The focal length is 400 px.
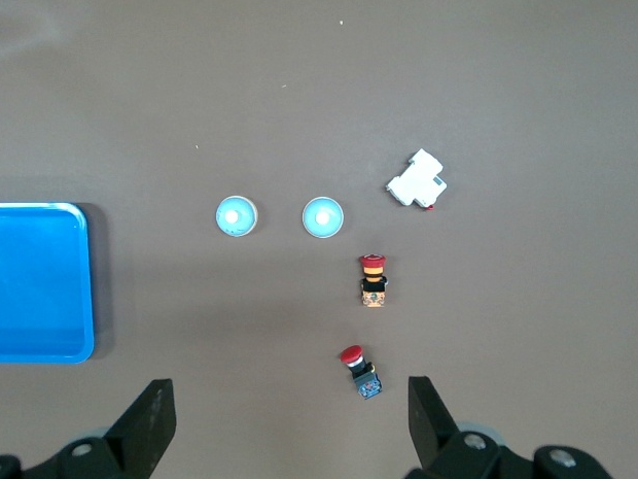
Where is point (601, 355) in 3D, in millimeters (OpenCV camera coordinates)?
(450, 185, 630)

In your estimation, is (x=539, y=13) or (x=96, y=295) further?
(x=96, y=295)

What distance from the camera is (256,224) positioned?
639mm

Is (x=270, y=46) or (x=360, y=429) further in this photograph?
(x=360, y=429)

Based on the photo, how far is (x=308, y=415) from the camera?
665 mm

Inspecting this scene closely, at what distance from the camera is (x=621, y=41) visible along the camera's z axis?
0.58 metres

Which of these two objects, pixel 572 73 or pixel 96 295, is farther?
pixel 96 295

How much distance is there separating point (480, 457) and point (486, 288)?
57.8 cm

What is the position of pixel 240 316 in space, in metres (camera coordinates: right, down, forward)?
(-0.130, 0.127, 0.655)

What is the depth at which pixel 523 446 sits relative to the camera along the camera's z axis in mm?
651

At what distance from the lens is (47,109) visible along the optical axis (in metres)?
0.64

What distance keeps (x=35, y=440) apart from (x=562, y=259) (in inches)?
37.11

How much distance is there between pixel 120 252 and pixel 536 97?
0.70 metres

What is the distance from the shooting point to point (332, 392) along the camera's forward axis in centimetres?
65.9

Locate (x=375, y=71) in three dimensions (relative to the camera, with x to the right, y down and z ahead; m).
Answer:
(0.086, -0.256, 0.607)

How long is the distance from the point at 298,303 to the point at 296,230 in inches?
4.68

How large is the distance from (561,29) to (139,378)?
0.87m

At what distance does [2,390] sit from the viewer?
69.0 centimetres

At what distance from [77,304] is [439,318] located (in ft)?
1.97

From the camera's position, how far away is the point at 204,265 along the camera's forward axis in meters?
0.65

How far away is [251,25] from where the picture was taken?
2.001 feet
